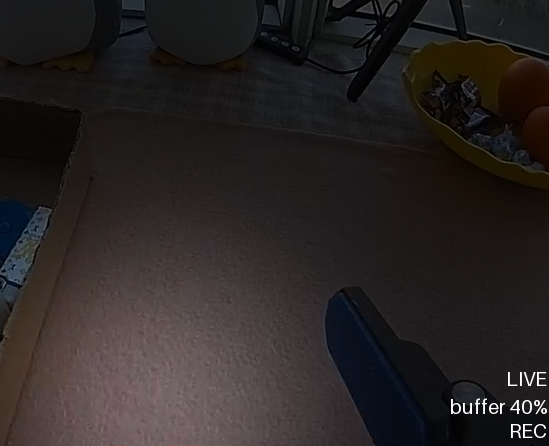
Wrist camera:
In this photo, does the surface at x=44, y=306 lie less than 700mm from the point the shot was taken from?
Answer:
Yes
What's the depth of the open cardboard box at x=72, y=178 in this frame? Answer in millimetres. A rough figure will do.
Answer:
321mm
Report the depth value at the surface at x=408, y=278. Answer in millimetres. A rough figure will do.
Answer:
375mm
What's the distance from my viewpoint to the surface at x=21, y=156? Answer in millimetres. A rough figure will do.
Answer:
378mm
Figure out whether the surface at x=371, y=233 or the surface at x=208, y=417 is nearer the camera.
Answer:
The surface at x=208, y=417
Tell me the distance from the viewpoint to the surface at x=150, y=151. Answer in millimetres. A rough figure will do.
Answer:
414mm
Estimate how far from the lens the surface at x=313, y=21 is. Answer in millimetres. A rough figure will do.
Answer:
526mm
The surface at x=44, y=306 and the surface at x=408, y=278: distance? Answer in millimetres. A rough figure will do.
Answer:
269mm
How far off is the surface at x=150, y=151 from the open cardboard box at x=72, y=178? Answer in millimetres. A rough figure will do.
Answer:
104mm
